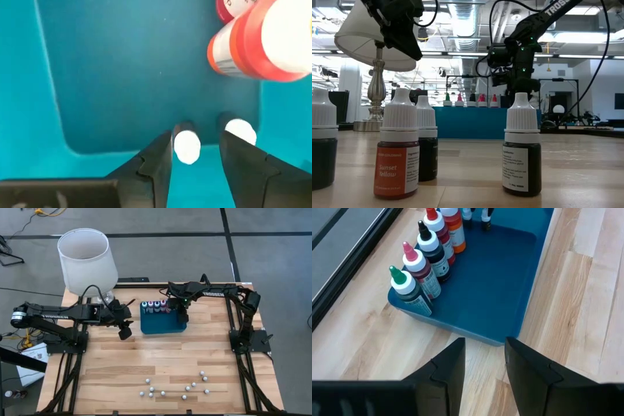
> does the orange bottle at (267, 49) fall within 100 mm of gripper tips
Yes
